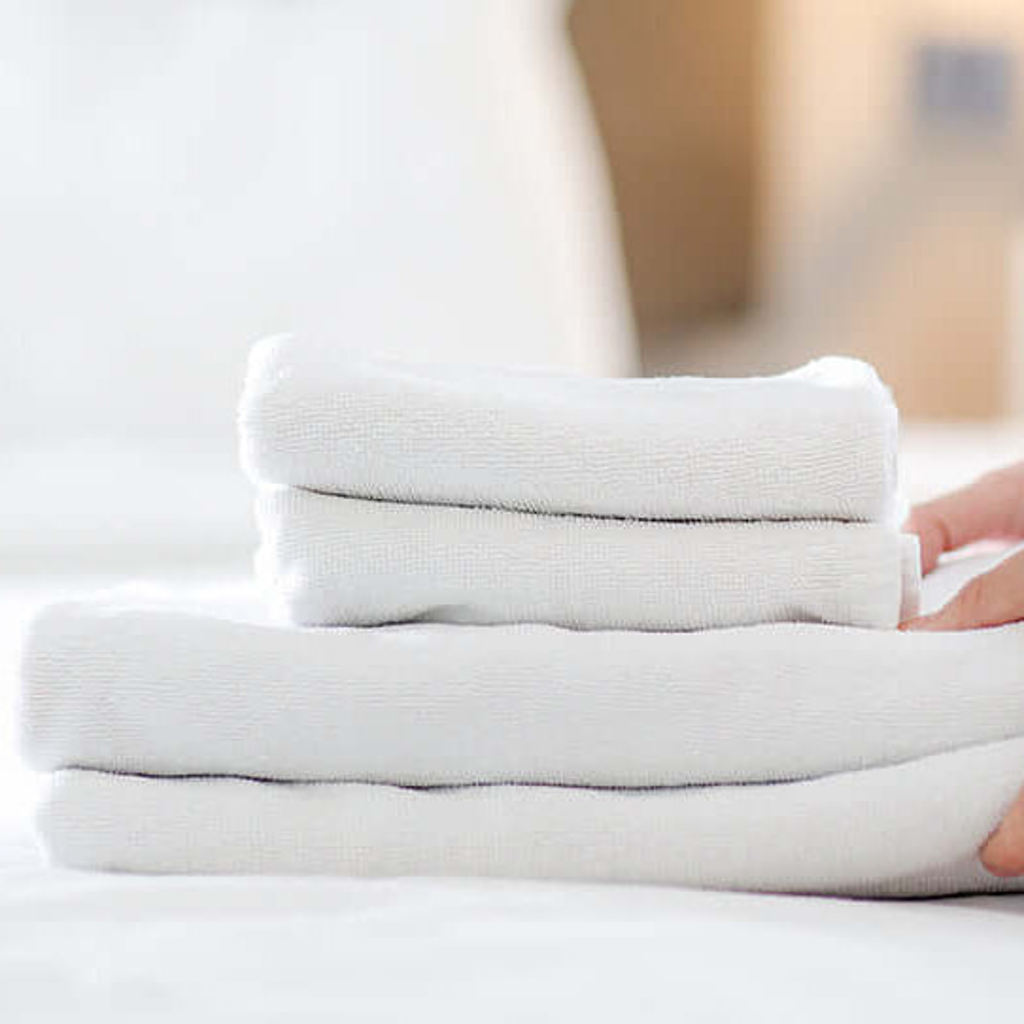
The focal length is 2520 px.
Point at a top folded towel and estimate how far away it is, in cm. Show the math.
Location: (575, 439)
Edge pixels: (240, 416), (892, 456)
Apparent size = √((892 - 240)² + (456 - 416)²) = 653 px
Real size ≈ 23.0 cm
Depth = focal length · real size / apparent size = 2520 · 23.0 / 653 = 88.8 cm
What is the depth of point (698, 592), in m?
0.888
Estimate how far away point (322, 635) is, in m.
0.871
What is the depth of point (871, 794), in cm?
86.2
